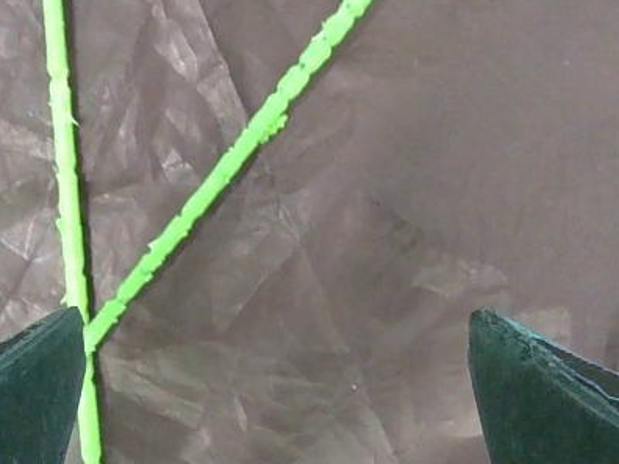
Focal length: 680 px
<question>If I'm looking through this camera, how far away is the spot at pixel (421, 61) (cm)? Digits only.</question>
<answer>19.1</answer>
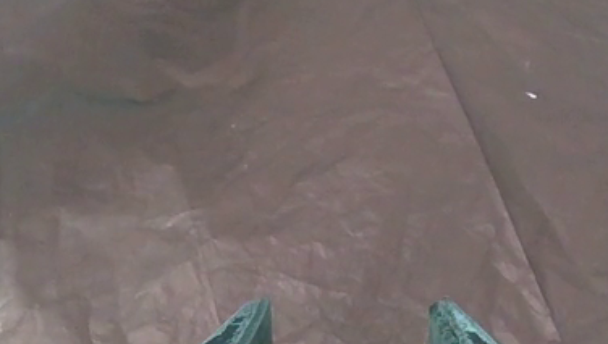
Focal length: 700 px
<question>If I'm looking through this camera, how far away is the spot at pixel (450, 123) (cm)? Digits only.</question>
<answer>34.8</answer>
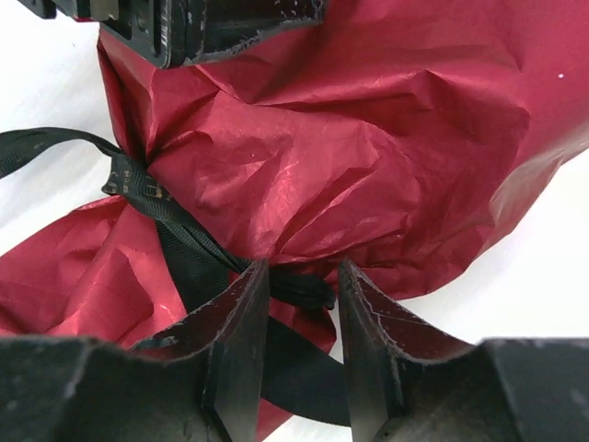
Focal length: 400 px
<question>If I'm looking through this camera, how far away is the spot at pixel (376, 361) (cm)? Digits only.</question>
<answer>7.0</answer>
